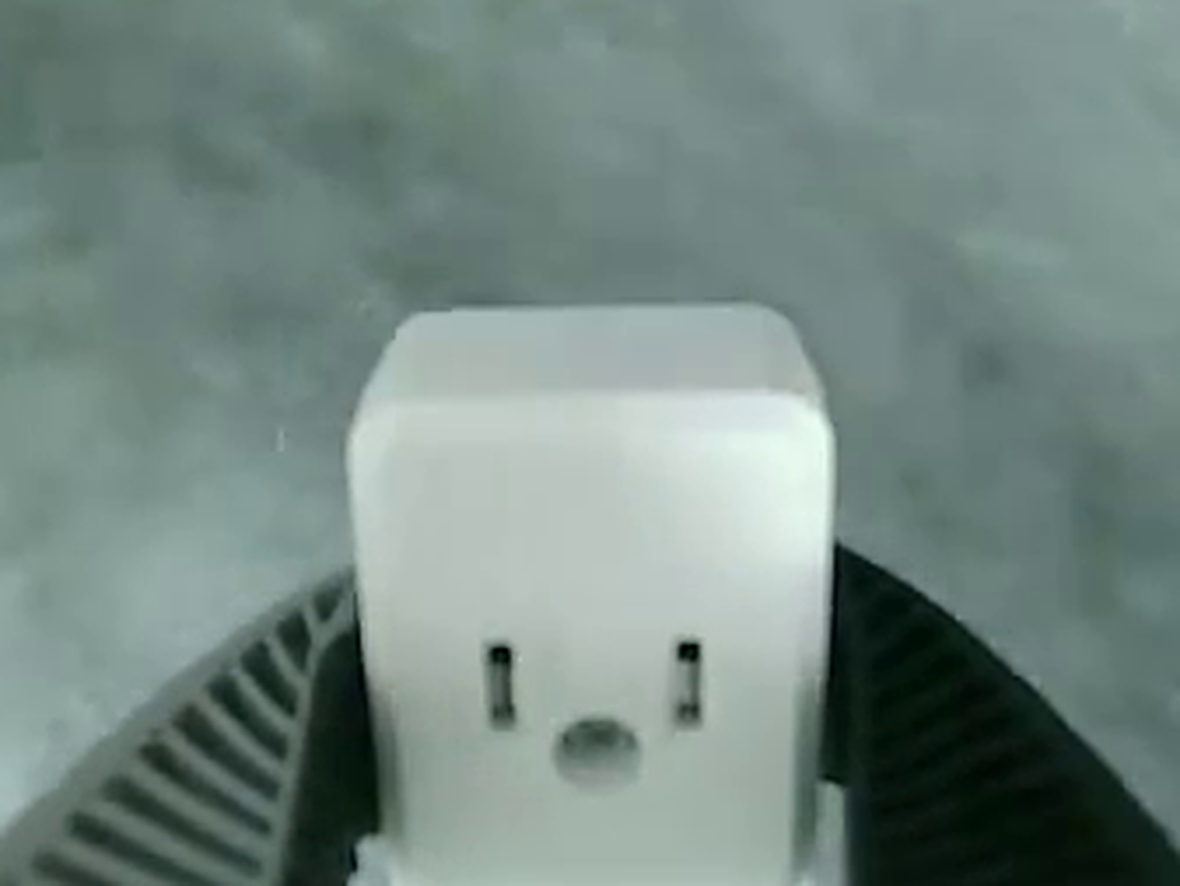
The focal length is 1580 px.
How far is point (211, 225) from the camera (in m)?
0.148
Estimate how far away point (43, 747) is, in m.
0.174
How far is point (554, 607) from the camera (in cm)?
10.6
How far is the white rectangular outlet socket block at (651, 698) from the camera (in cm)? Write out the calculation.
Physical span ≈ 3.1 cm
Edge pixels: (372, 698), (821, 698)
Span in the image = 821 − 372 = 449 px
Depth = focal length × physical span ÷ span in the image = 1580 × 3.1 ÷ 449 = 10.9 cm
